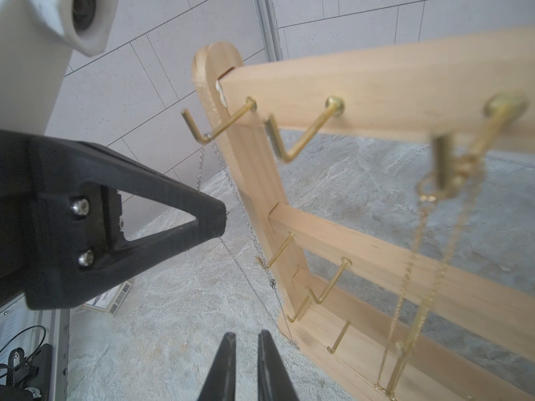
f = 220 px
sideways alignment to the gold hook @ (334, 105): right 3 cm
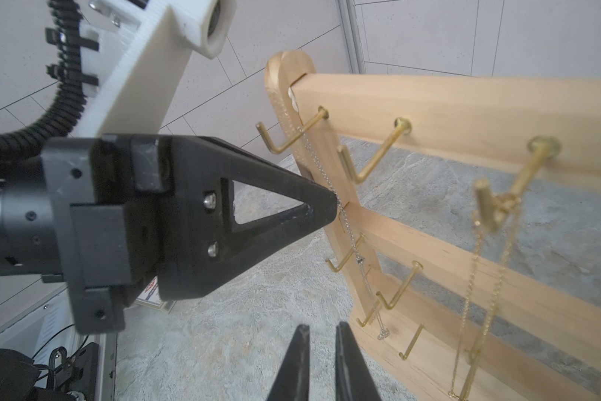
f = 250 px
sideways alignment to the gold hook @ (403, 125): right 3 cm
